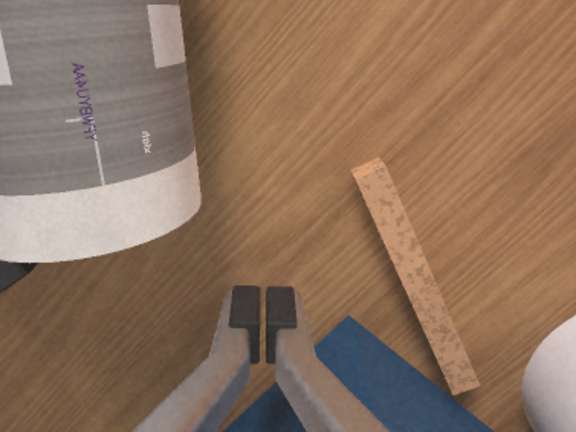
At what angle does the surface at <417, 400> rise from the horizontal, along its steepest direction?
90°
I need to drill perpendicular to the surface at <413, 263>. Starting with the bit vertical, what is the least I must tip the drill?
0°
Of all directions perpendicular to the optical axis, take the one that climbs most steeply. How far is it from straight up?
68°
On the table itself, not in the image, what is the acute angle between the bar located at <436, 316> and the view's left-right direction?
65°
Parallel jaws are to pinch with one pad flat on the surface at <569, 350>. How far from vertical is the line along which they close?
86°
